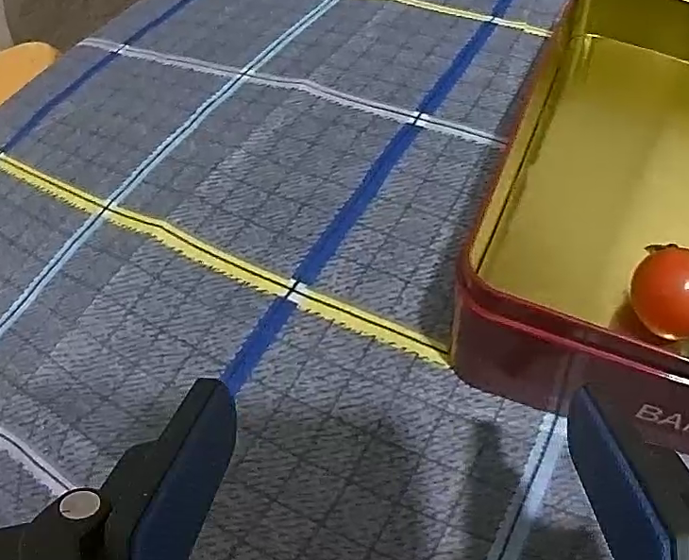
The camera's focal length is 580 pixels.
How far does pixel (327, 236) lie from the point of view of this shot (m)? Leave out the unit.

0.227

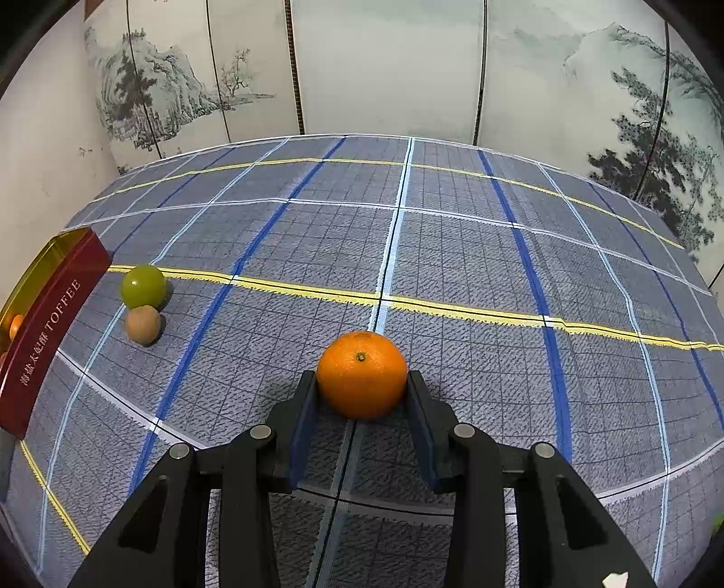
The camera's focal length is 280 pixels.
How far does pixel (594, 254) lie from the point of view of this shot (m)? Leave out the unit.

0.188

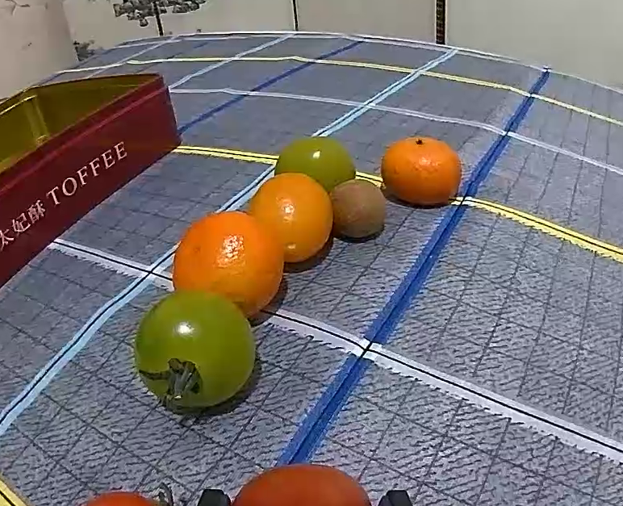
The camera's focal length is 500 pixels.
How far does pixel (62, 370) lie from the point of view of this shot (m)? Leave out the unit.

0.168

